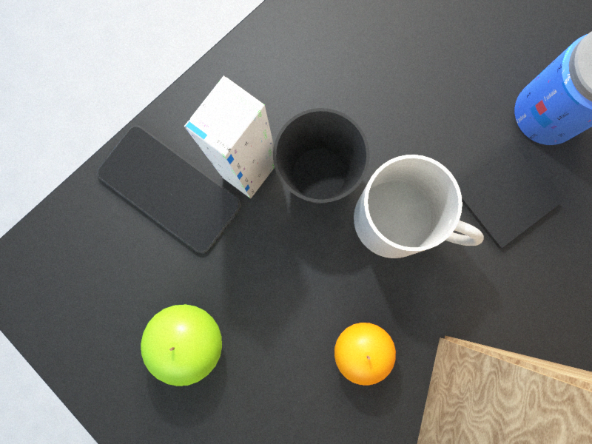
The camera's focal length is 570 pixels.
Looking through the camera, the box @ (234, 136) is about 42.6 cm away.
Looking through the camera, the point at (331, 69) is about 63.8 cm away.
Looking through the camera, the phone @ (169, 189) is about 61.7 cm away.
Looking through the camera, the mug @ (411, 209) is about 61.4 cm away.
